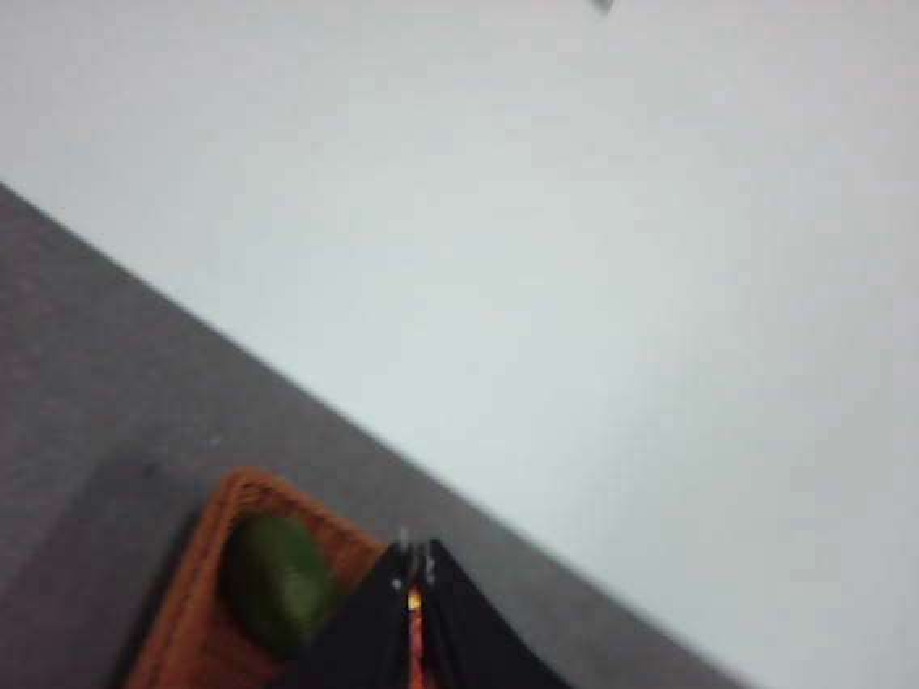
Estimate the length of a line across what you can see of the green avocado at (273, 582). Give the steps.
True size ≈ 6.0 cm
Edges: (236, 620), (315, 541)
Apparent size = √((315 − 236)² + (620 − 541)²) = 112 px
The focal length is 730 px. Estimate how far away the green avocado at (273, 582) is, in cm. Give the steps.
Distance from the camera = focal length × true size / apparent size = 730 × 6.0 / 112 = 39.1 cm
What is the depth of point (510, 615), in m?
0.679
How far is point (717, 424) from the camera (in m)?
0.806
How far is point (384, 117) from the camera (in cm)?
67.1
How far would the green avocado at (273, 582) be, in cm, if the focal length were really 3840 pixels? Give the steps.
Distance from the camera = focal length × true size / apparent size = 3840 × 6.0 / 112 = 205.7 cm
